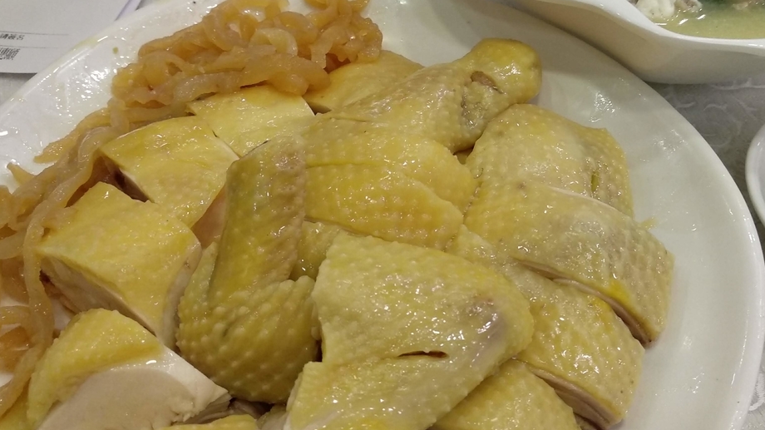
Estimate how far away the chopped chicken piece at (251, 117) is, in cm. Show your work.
Edges: (189, 104), (313, 117)
Actual span ≈ 4.0 cm
Span in the image = √((313 - 189)² + (117 - 104)²) = 125 px
Focal length ≈ 750 px
Depth = focal length × actual span / span in the image = 750 × 4.0 / 125 = 24.0 cm
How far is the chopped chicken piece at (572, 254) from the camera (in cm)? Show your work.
Edges: (482, 184), (668, 304)
Actual span ≈ 6.4 cm
Span in the image = √((668 - 482)² + (304 - 184)²) = 221 px
Depth = focal length × actual span / span in the image = 750 × 6.4 / 221 = 21.7 cm
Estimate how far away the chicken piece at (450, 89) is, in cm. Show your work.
Edges: (358, 120), (520, 42)
Actual span ≈ 6.2 cm
Span in the image = √((520 - 358)² + (120 - 42)²) = 180 px
Depth = focal length × actual span / span in the image = 750 × 6.2 / 180 = 25.8 cm
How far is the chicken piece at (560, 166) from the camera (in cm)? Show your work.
Edges: (466, 158), (632, 195)
Actual span ≈ 5.4 cm
Span in the image = √((632 - 466)² + (195 - 158)²) = 170 px
Depth = focal length × actual span / span in the image = 750 × 5.4 / 170 = 23.8 cm
